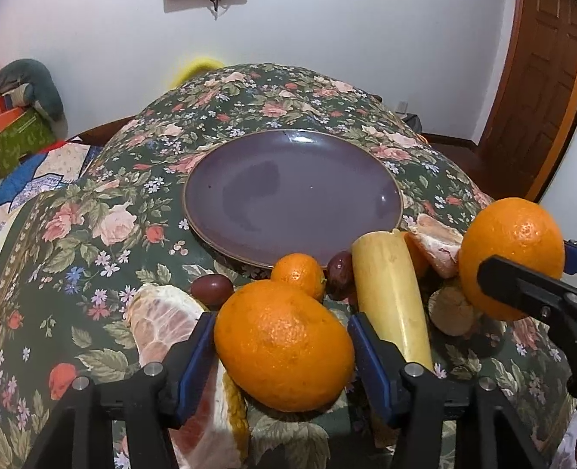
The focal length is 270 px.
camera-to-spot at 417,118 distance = 140 centimetres
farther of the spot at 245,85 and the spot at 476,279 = the spot at 245,85
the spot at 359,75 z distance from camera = 137 centimetres
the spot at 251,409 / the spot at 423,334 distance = 9 centimetres
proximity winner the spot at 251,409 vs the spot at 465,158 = the spot at 251,409
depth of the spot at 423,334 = 11 centimetres
